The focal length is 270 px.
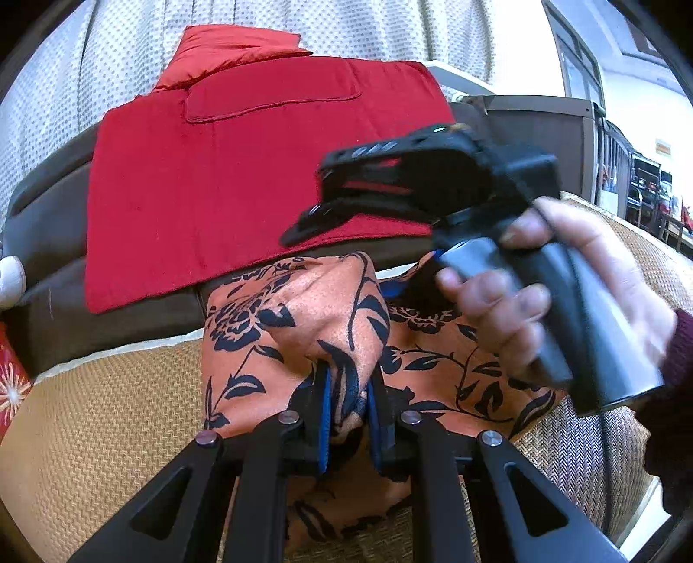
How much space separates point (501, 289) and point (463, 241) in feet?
0.101

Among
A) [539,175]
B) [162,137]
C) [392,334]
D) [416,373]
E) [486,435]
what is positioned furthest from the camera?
[162,137]

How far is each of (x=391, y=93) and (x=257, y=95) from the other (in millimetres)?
295

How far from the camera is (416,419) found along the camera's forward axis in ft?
0.263

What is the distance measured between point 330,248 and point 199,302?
0.715 feet

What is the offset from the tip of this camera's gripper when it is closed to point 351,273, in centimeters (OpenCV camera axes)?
(0.3, -4.7, 0.3)

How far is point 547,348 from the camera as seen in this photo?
7.7 centimetres

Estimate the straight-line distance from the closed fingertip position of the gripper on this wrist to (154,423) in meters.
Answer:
0.205

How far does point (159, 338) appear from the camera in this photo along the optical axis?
0.337m

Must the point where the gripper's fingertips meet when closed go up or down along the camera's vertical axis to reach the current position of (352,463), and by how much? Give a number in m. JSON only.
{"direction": "down", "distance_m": 0.040}

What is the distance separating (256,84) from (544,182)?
0.553 m

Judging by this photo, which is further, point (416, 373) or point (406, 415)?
point (416, 373)

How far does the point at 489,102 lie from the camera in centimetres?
68.7

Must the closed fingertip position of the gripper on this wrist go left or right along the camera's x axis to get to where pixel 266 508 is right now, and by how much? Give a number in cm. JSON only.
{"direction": "left", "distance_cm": 1.8}

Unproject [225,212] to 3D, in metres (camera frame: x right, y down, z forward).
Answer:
(-0.183, -0.128, 0.362)

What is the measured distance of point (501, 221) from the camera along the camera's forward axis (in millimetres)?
103

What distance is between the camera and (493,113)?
27.39 inches

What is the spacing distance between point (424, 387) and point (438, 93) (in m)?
0.721

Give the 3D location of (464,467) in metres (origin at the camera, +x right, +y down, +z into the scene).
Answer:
(0.037, 0.053, 0.065)

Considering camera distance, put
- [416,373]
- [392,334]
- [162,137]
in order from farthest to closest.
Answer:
1. [162,137]
2. [392,334]
3. [416,373]

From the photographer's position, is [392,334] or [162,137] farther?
[162,137]

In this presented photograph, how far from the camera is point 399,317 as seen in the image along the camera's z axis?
202 mm

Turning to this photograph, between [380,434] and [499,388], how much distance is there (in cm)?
10.2

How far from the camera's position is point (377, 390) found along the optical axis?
0.100 m

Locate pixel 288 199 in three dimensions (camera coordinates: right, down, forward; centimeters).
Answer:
(-9.0, -15.2, 38.9)

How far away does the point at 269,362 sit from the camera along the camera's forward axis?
0.412 ft

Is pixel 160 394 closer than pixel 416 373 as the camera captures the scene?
No
